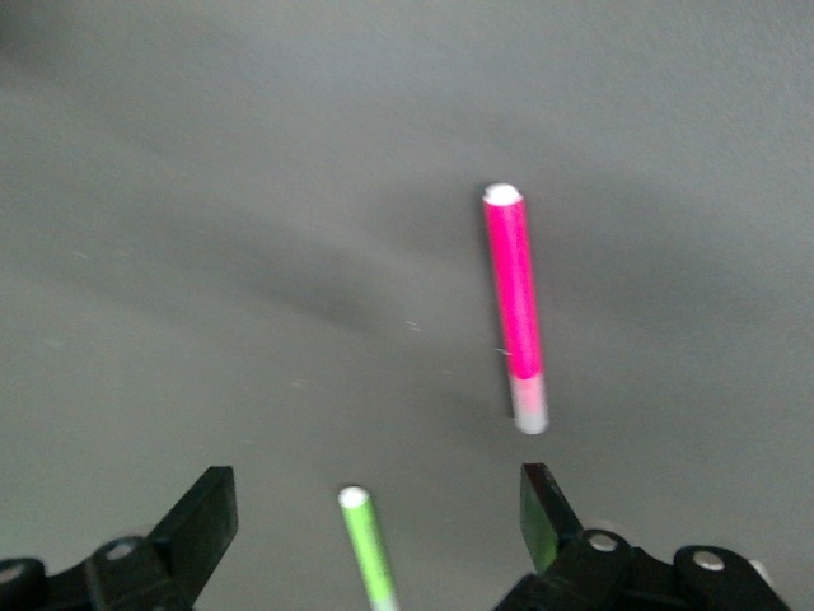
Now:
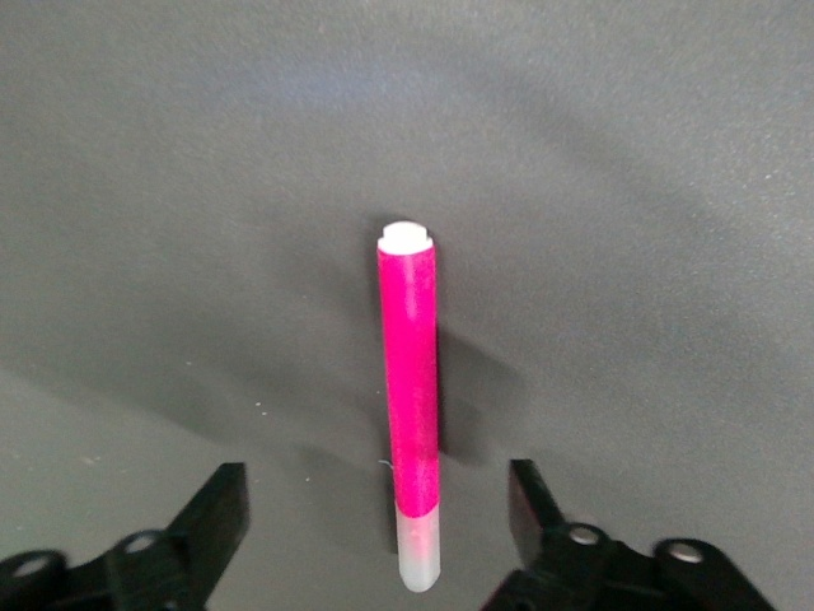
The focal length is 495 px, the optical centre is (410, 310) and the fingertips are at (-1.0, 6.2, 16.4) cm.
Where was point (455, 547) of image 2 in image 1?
[559, 408]
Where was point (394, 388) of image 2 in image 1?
[503, 299]
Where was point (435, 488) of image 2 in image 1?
[537, 361]
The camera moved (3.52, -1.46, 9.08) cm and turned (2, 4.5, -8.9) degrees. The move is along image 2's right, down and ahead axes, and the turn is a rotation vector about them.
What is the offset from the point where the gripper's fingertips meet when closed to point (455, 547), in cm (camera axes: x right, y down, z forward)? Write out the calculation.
Same point in image 1: (559, 408)
Lens distortion: small
With the camera's turn undone = (559, 408) rotated by (-2, -4.5, 8.9) degrees = (501, 443)
Disparity in y = 443 - 547 = -104 px
Pixels from centre = 443 - 310 = 133 px
Depth = (focal length · move down - pixels from centre · move ahead) / disparity = (495 · (-1.46) - 133 · 9.08) / (-104) = (-722.7 - 1207.64) / (-104) = -1930.34 / (-104) = 18.6 cm
Right of the camera = (x - centre x) · depth / focal length = (455 - 410) · 18.6 / 495 = 1.7 cm
Down from the camera = (y - centre y) · depth / focal length = (547 - 310) · 18.6 / 495 = 8.9 cm
Offset = (right, down, depth) - fingertips = (1.7, 8.9, 18.6) - (-1.0, 6.2, 16.4) = (2.7, 2.7, 2.2) cm
Would closing now pinch that exact spot? no
